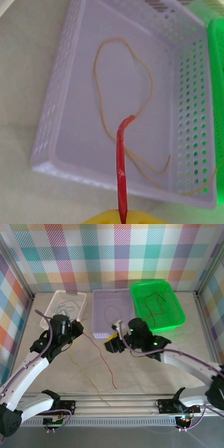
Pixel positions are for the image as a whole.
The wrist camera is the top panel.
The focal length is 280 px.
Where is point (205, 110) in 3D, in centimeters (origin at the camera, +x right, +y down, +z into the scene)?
(15.2, -0.3, 44.3)

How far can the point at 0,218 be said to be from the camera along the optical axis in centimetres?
28.6

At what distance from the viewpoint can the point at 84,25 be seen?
1.444 ft

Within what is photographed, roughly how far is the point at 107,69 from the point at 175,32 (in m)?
0.176

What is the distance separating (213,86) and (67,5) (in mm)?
270

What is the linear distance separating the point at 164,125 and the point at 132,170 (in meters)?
0.115

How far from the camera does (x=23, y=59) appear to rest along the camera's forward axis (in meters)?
0.361

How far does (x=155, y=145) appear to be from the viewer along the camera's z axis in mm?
451

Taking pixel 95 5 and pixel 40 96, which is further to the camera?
pixel 95 5

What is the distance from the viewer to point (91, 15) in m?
0.457

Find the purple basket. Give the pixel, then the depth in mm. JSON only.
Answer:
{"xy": [64, 59], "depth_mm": 330}

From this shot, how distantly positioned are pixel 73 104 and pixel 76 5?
0.441 feet

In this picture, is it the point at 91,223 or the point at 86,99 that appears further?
the point at 86,99

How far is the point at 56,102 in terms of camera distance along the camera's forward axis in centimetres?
28.9

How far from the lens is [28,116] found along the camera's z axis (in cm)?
34.0

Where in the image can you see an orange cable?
(100, 87)

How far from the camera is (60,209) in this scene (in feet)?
1.069

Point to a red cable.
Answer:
(120, 163)

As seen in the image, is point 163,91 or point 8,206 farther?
point 163,91

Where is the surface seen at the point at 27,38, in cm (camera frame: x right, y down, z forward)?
(-11.2, -9.8, 37.4)
